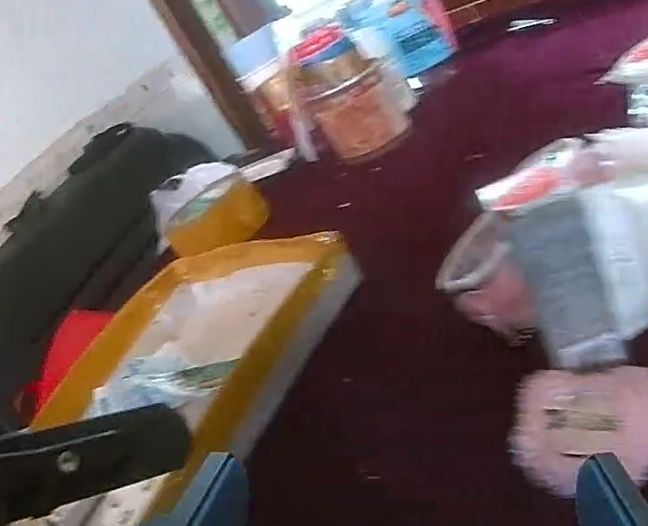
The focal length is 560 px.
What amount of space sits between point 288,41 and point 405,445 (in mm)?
520

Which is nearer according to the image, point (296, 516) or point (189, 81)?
point (296, 516)

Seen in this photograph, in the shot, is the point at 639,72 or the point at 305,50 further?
the point at 305,50

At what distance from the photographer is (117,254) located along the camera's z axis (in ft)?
4.696

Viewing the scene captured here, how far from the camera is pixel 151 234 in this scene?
150.5 centimetres

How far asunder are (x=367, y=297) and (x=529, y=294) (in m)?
0.175

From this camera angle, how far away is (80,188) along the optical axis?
1.466m

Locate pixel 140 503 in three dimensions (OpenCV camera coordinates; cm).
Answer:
(-9.7, 11.8, 25.2)

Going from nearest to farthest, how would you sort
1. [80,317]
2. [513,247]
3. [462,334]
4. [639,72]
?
[513,247] → [462,334] → [639,72] → [80,317]

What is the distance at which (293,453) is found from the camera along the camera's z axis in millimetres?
263

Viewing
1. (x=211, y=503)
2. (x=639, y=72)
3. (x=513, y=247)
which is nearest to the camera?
(x=211, y=503)

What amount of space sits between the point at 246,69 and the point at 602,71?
1.345ft

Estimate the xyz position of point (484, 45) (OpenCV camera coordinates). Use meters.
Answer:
(0.206, -0.298, 0.688)

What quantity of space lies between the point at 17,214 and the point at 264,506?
1496 millimetres

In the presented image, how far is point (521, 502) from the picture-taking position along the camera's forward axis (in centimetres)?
17.5

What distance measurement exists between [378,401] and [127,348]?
24.9cm

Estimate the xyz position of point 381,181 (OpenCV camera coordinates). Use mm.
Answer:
(49, -72, 484)

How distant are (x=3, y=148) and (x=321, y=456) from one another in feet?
5.131

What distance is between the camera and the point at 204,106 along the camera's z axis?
190.8 cm

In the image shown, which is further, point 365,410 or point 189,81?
point 189,81

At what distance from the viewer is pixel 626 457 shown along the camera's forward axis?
0.483 ft

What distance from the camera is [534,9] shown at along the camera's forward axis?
68.9 cm

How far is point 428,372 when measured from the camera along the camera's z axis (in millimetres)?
259
